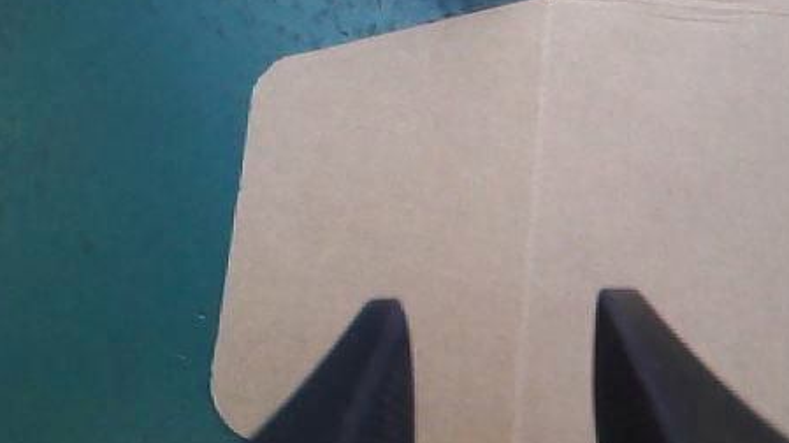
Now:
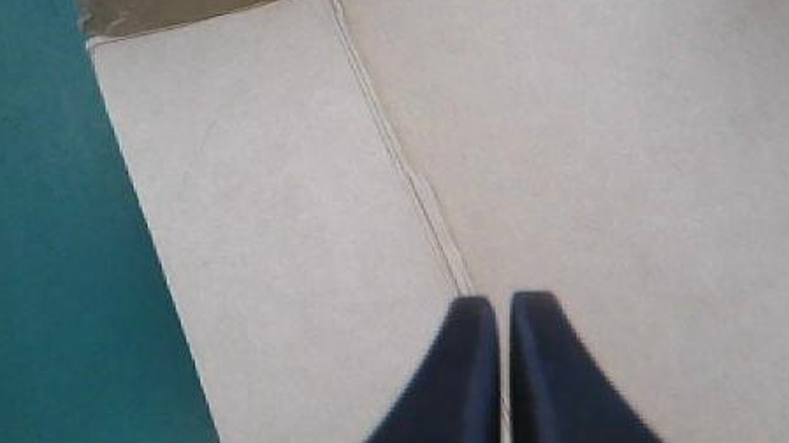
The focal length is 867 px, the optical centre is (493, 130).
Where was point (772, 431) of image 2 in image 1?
out of view
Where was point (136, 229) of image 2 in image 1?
out of view
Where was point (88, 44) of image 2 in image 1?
out of view
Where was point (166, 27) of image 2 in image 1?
out of view
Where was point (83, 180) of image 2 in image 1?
out of view
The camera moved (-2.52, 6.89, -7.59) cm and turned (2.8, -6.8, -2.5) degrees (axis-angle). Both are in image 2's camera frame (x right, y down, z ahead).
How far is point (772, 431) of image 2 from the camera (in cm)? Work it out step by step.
Same point in image 1: out of view, so can't triangulate
Depth by eye ≈ 32.4 cm
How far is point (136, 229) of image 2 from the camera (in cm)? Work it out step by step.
Same point in image 1: out of view, so can't triangulate
Depth by eye ≈ 37.0 cm
